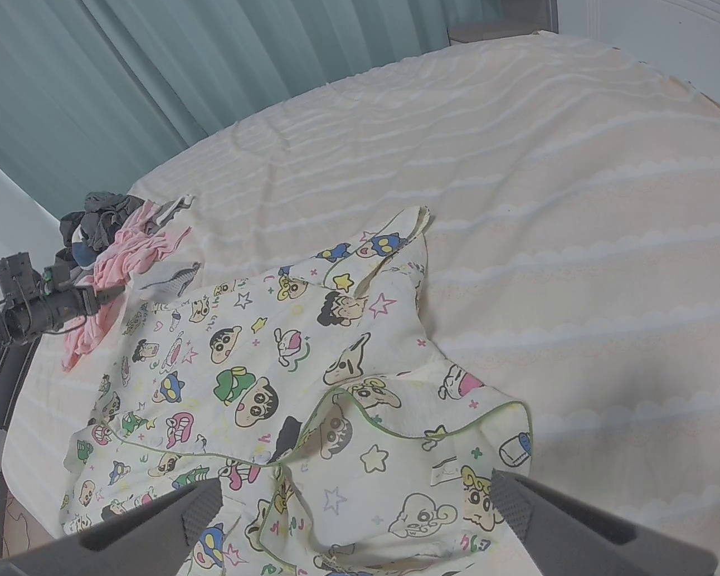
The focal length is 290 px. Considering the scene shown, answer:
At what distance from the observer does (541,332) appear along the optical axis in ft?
0.74

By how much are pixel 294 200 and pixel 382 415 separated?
41.4cm

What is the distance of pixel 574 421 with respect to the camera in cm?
17.7

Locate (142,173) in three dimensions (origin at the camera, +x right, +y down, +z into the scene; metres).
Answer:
(-1.331, -0.765, 1.496)

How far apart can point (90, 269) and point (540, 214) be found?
3.450 ft

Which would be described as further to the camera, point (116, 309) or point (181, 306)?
point (116, 309)

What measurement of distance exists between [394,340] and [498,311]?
103mm

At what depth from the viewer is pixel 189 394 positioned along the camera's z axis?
0.992ft

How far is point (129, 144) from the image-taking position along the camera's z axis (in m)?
1.33

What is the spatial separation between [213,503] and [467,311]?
251 millimetres

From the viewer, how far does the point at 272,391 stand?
0.27 meters

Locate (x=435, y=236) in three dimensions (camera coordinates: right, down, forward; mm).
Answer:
(87, -60, 331)

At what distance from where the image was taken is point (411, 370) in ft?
0.76

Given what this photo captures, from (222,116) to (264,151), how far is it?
926mm

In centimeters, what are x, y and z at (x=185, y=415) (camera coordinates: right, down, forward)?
(-20.9, 14.5, 28.6)

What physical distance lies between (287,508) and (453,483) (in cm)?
13.7

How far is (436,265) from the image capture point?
1.007ft

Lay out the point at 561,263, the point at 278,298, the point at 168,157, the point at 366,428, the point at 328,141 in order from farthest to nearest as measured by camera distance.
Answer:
1. the point at 168,157
2. the point at 328,141
3. the point at 278,298
4. the point at 561,263
5. the point at 366,428

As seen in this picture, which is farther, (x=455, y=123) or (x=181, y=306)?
(x=455, y=123)

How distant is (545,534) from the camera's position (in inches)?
1.97

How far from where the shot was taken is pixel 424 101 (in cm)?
57.8

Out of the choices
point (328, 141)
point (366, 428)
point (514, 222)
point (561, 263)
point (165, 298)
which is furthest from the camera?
point (328, 141)

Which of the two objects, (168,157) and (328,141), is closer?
(328,141)
